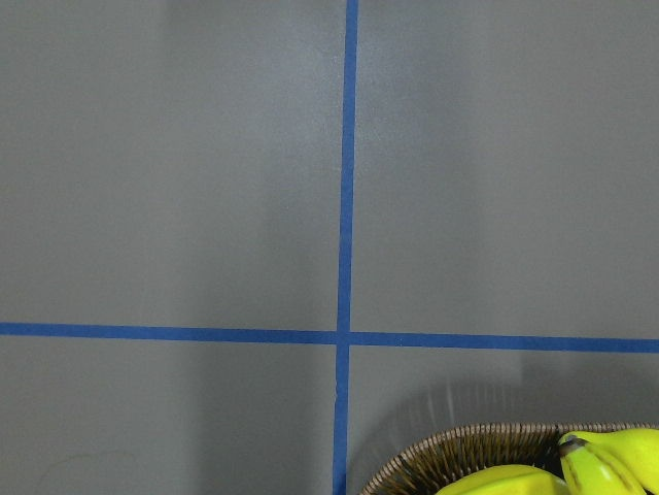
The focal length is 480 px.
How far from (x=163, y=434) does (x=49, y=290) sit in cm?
14.9

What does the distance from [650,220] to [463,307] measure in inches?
6.41

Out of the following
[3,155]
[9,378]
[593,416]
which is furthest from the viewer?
[3,155]

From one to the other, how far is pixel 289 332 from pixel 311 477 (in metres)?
0.107

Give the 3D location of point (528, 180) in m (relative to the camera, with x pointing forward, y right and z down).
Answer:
(0.381, 0.159, -0.052)

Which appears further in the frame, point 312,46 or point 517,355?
point 312,46

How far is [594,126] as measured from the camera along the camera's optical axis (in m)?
0.385

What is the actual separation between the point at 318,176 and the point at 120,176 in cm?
16.6

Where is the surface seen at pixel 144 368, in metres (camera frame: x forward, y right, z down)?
(0.370, -0.144, 0.096)

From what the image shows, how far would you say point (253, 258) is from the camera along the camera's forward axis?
0.381m

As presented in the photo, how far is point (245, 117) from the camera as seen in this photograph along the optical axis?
401 mm

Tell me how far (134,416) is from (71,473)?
6.3 centimetres

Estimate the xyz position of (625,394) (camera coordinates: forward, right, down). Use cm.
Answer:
(35.1, 22.0, 11.0)

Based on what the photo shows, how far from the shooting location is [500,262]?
1.218ft

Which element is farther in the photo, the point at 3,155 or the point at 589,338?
the point at 3,155

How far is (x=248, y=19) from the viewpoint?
416 mm

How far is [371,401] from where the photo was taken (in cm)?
35.9

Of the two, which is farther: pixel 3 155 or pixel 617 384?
pixel 3 155

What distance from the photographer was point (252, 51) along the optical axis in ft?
1.347

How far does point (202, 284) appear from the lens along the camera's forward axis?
0.379 m

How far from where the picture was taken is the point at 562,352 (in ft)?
1.176

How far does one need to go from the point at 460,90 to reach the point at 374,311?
0.648 ft

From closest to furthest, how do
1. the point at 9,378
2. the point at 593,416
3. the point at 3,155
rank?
the point at 593,416 < the point at 9,378 < the point at 3,155
